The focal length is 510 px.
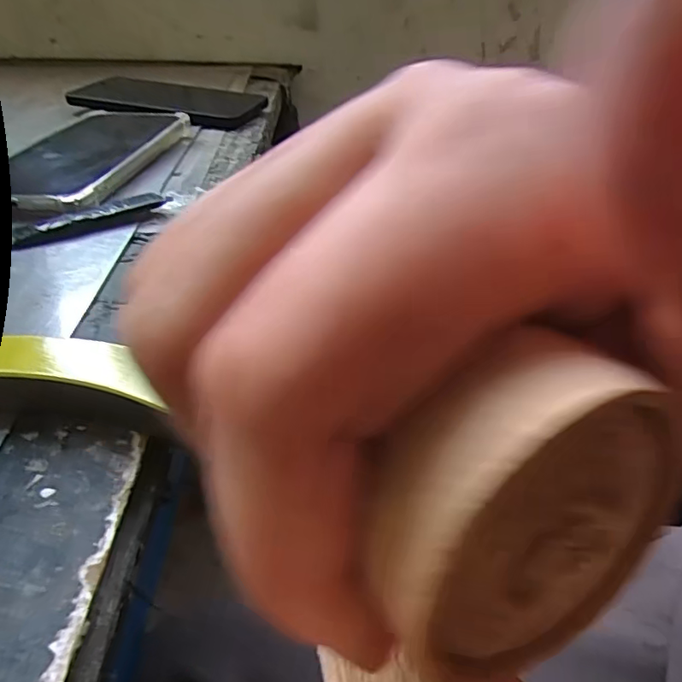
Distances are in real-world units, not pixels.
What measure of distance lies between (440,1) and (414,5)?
0.117 feet

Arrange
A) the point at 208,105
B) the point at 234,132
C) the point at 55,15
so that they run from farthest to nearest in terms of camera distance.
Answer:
the point at 55,15 > the point at 208,105 > the point at 234,132

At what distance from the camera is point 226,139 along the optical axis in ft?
1.332

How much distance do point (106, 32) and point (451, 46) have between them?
468 millimetres

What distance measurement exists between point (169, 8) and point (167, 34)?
0.031m

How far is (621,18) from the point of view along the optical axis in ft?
2.257

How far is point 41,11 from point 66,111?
1.066 feet

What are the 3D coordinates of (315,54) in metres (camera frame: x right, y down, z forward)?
(-0.036, -0.408, 0.730)

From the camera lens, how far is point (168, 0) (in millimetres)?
674

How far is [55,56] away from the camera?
709 millimetres

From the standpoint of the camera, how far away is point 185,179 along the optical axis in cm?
32.9

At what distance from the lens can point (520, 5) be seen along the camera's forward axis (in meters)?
0.650

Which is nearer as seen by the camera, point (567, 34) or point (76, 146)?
point (76, 146)

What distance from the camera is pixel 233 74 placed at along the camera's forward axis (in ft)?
2.071

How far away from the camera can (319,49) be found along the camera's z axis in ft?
2.386

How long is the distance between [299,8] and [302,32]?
0.030 metres

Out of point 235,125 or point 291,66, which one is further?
point 291,66

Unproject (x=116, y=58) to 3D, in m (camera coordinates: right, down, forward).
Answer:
(-0.311, -0.392, 0.712)

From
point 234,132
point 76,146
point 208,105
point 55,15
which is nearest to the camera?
point 76,146

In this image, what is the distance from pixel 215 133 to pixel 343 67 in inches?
16.06

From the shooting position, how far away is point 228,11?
2.256 feet

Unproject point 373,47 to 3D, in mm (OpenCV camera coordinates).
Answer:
(46, -410, 717)

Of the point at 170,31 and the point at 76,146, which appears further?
the point at 170,31
